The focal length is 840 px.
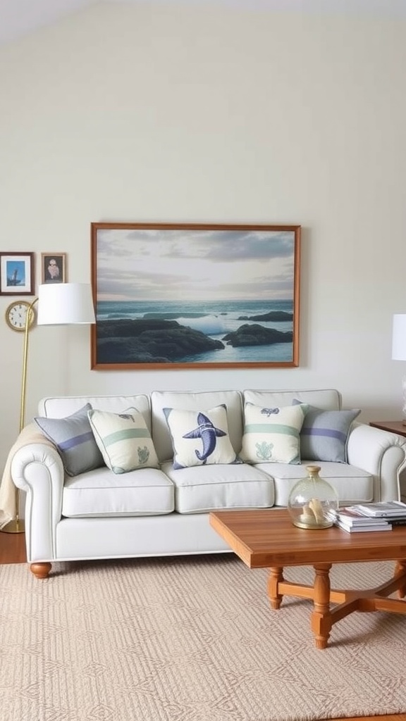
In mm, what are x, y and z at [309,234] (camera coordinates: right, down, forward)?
(714, -851, 5684)

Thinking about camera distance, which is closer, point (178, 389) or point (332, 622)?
point (332, 622)

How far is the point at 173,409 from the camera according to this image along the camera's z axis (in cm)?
490

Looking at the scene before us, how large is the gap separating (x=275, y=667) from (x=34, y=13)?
3.96 metres

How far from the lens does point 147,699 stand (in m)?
2.83

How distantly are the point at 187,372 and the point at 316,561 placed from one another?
2.56 m

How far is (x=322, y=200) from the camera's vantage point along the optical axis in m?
5.69

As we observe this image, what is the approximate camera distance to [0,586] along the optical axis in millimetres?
4074

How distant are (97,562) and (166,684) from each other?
160cm

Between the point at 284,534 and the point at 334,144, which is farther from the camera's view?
the point at 334,144

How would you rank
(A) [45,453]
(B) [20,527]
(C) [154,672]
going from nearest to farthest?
(C) [154,672], (A) [45,453], (B) [20,527]

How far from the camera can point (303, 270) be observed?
18.7 ft

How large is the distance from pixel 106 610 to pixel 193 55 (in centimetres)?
357

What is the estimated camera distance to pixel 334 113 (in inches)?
223

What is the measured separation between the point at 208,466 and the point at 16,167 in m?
2.27

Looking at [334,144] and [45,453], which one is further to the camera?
[334,144]

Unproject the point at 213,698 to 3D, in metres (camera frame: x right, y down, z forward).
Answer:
(0.03, 1.14, 2.85)

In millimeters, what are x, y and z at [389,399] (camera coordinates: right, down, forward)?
(1290, 271, 5848)

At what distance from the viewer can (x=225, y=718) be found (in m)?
2.71

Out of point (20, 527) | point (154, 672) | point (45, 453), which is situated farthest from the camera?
point (20, 527)

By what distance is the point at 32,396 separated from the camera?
5418 millimetres

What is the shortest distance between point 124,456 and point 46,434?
424mm

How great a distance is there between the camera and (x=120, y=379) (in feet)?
18.0
